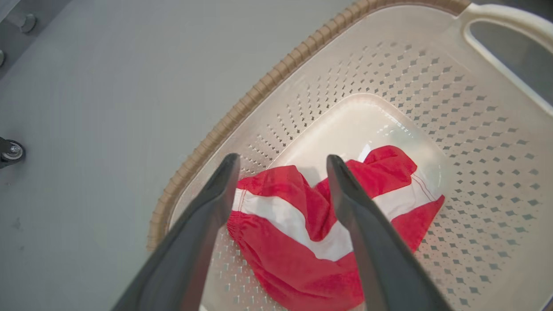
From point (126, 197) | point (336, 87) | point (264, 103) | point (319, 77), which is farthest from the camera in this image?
point (126, 197)

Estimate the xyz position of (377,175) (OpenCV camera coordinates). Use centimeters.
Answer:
(11.3, 2.2, 24.3)

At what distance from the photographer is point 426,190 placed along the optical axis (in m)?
0.244

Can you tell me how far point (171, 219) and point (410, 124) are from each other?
256 mm

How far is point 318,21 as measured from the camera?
293mm

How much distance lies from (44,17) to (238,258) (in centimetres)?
50.8

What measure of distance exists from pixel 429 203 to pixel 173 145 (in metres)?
0.328

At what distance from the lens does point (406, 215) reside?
0.793 feet

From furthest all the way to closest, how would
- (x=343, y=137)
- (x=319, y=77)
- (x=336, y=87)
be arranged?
1. (x=343, y=137)
2. (x=336, y=87)
3. (x=319, y=77)

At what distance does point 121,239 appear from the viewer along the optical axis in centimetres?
30.0

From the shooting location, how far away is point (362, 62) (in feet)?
0.660

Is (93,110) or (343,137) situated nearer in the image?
(343,137)

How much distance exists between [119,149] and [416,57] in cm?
37.8

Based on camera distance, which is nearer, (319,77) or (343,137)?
(319,77)

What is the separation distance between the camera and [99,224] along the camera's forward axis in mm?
304

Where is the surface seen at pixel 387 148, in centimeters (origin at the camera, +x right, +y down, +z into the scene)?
(12.7, -0.8, 24.7)

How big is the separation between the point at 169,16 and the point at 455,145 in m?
0.410

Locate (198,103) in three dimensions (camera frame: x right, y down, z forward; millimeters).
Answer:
(-108, -73, 302)

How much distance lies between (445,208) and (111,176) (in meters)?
0.430

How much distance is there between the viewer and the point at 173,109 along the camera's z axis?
0.999 feet

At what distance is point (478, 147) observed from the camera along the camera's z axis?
0.203 meters

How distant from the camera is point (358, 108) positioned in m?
0.257

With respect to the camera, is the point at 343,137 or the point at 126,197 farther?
the point at 126,197
